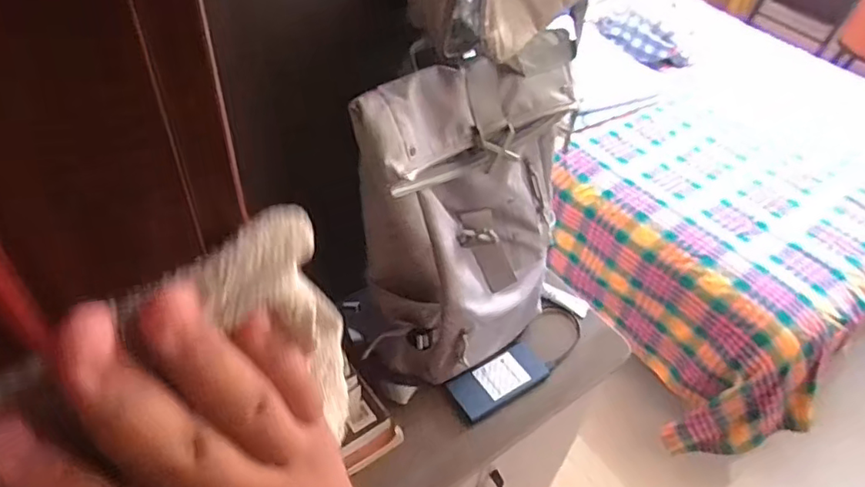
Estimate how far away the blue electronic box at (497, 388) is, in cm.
88.6
